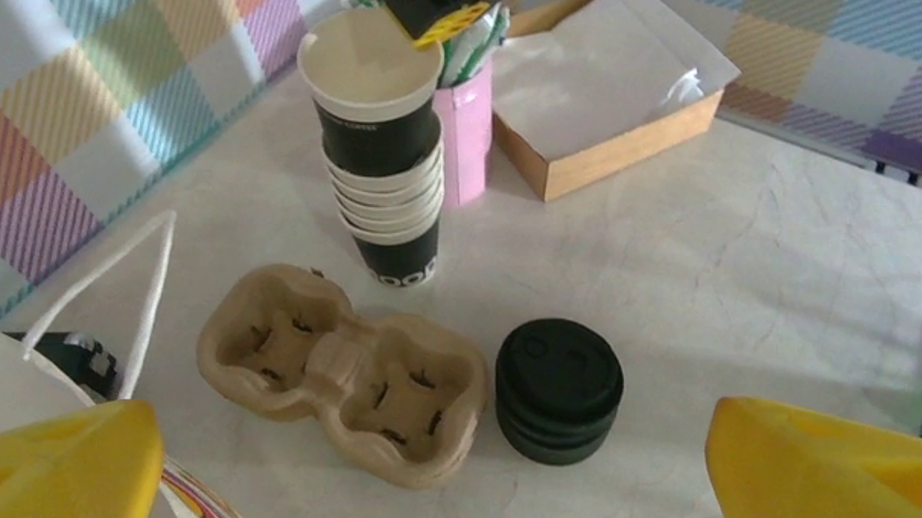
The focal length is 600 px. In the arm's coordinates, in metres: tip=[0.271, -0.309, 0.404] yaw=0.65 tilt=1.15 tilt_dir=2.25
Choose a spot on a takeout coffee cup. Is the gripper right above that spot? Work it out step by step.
Takeout coffee cup: pixel (371, 81)
Spot straight below the gripper: below the image
Error right in the image ≈ -0.042 m
Error up in the image ≈ 0.260 m
Image right, in the arm's axes = (cos(yaw), sin(yaw)) = (cos(0.65), sin(0.65)) = (0.796, 0.605)
Image up, in the arm's axes = (-sin(yaw), cos(yaw)) = (-0.605, 0.796)
Move = error right × image right + error up × image up = -0.042 × (0.796, 0.605) + 0.260 × (-0.605, 0.796) = (-0.191, 0.182) m
Goal = tip + move = (0.271, -0.309) + (-0.191, 0.182) = (0.080, -0.127) m
Length of the move = √((-0.191)² + 0.182²) = 0.264 m
Lined up (within 0.02 m)? 0.264 ≥ 0.02, so no
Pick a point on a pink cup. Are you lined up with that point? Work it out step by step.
Pink cup: pixel (463, 105)
Spot straight below the gripper: below the image
Error right in the image ≈ 0.014 m
Error up in the image ≈ 0.354 m
Image right, in the arm's axes = (cos(yaw), sin(yaw)) = (cos(0.65), sin(0.65)) = (0.796, 0.605)
Image up, in the arm's axes = (-sin(yaw), cos(yaw)) = (-0.605, 0.796)
Move = error right × image right + error up × image up = 0.014 × (0.796, 0.605) + 0.354 × (-0.605, 0.796) = (-0.203, 0.290) m
Goal = tip + move = (0.271, -0.309) + (-0.203, 0.290) = (0.068, -0.019) m
Length of the move = √((-0.203)² + 0.290²) = 0.354 m
Lined up (within 0.02 m)? 0.354 ≥ 0.02, so no
